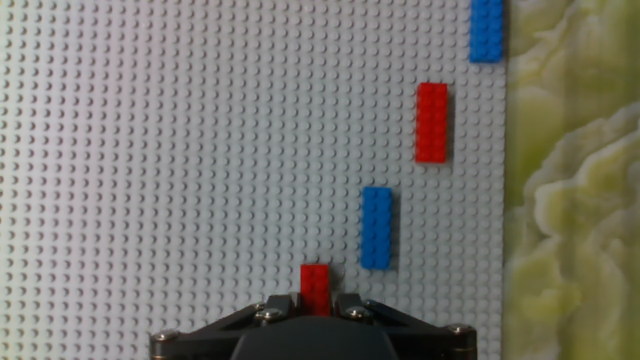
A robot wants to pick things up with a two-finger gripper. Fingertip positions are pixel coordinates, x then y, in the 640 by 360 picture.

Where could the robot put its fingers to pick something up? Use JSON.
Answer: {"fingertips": [[341, 225], [406, 227]]}

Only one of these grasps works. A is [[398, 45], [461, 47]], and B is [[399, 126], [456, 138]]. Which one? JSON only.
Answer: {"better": "B", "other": "misses"}

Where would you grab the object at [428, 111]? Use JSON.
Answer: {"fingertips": [[396, 123], [460, 125]]}

